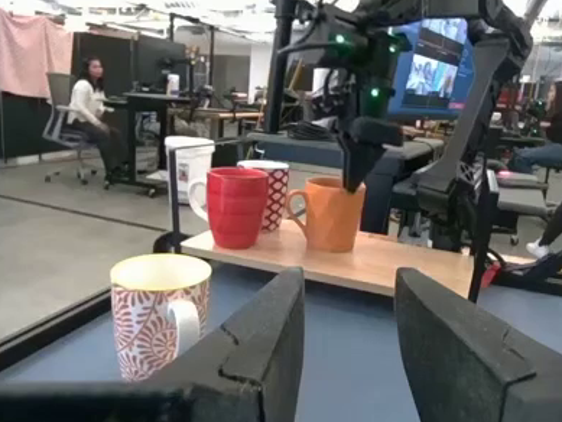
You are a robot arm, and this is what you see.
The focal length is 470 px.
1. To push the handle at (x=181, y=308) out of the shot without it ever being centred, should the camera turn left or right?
Right
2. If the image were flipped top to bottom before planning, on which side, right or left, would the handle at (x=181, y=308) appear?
Left
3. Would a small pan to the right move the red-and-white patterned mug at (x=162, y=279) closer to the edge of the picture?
Yes
